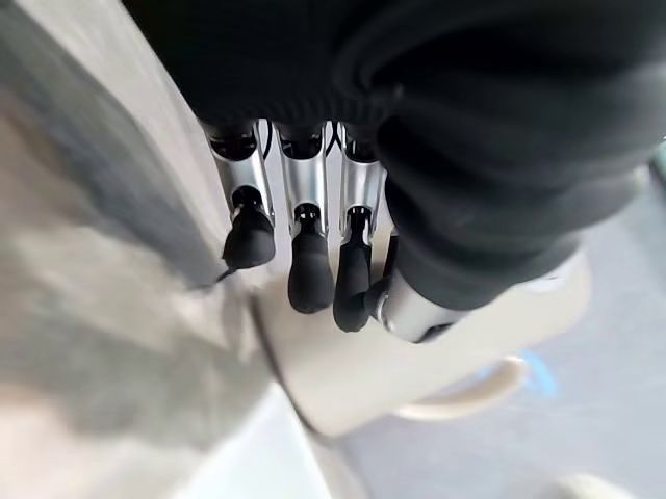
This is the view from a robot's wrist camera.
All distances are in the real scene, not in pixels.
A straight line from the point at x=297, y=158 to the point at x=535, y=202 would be 10 cm long.
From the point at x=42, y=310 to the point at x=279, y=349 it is 12 cm.
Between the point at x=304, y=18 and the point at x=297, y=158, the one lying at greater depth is the point at x=297, y=158.
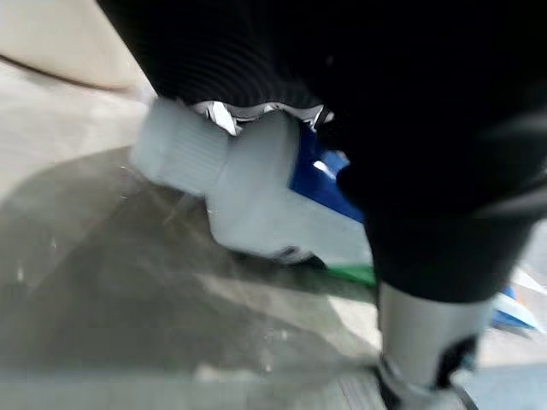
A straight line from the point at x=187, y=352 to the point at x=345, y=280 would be 8 cm long.
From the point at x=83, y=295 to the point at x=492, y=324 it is 25 cm.
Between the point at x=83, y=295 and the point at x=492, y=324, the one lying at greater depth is the point at x=492, y=324.
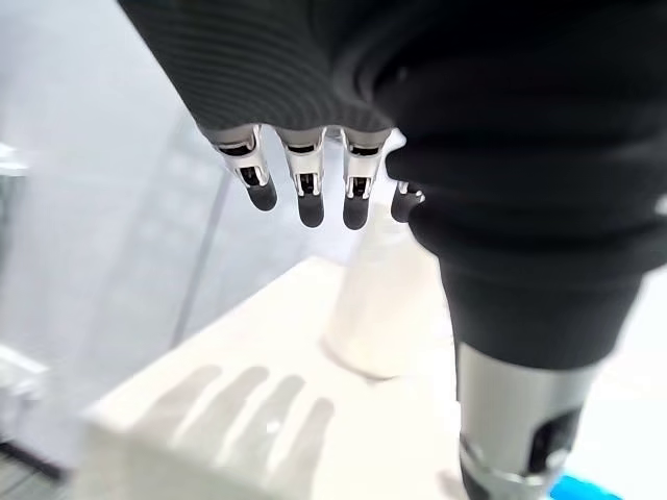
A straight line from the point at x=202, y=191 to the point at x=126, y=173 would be 15 cm long.
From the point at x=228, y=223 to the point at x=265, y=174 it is 50 cm.
